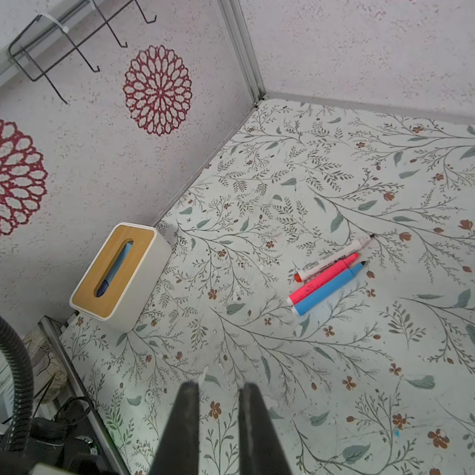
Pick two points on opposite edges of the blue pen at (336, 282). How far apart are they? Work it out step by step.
Actual size ≈ 11.9 cm
Endpoints: (295, 312), (365, 262)
Size in the image = √((365 - 295)² + (312 - 262)²) = 86 px
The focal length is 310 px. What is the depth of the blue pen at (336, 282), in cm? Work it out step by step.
Distance from the camera = focal length · actual size / size in the image = 310 · 11.9 / 86 = 42.9 cm
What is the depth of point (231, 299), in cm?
50.5
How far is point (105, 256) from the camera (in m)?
0.598
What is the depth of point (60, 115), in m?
0.556
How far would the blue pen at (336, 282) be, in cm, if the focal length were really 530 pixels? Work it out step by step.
Distance from the camera = focal length · actual size / size in the image = 530 · 11.9 / 86 = 73.3 cm
